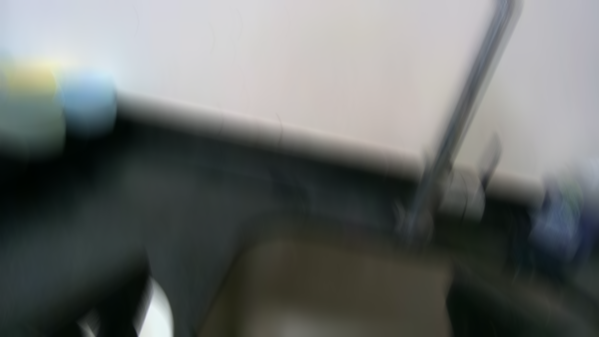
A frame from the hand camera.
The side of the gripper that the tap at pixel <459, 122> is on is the right.
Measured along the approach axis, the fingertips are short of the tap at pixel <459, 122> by 26.5 centimeters.
